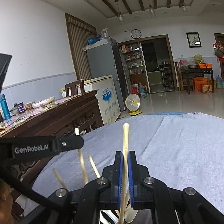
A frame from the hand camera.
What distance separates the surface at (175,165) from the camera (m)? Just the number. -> 0.33
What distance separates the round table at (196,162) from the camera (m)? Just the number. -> 0.31
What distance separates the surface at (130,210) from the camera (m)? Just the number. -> 0.14
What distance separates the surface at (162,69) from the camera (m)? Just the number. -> 4.65
